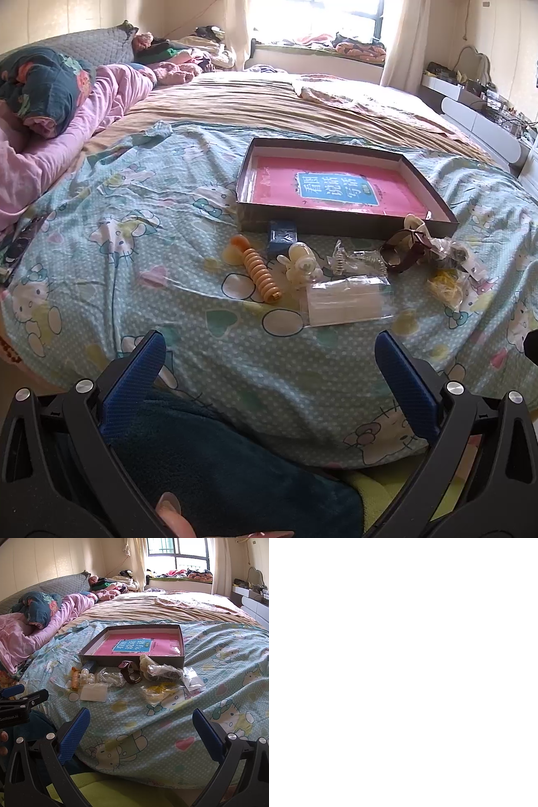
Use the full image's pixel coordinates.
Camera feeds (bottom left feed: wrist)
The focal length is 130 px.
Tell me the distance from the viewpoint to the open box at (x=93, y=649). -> 430mm.
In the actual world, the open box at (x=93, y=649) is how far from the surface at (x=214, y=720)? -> 414mm.
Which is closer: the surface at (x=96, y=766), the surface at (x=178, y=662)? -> The surface at (x=96, y=766).
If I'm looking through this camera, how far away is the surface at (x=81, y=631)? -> 654mm.
